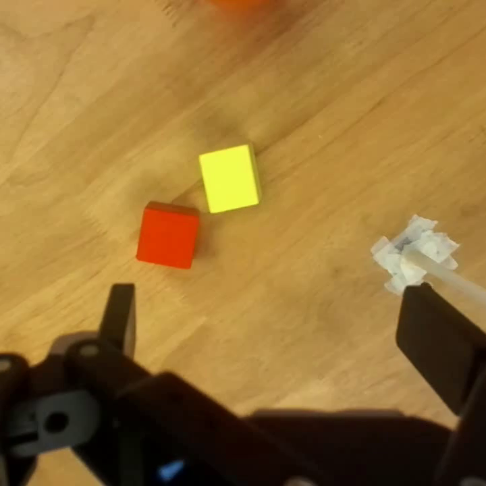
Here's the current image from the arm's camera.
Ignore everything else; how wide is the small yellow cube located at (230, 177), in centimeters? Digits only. 3.1
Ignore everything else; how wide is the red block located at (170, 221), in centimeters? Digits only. 3.3
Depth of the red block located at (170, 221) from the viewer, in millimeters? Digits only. 286
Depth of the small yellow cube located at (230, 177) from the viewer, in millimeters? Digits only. 280
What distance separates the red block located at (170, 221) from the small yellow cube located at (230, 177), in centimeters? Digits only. 4.2
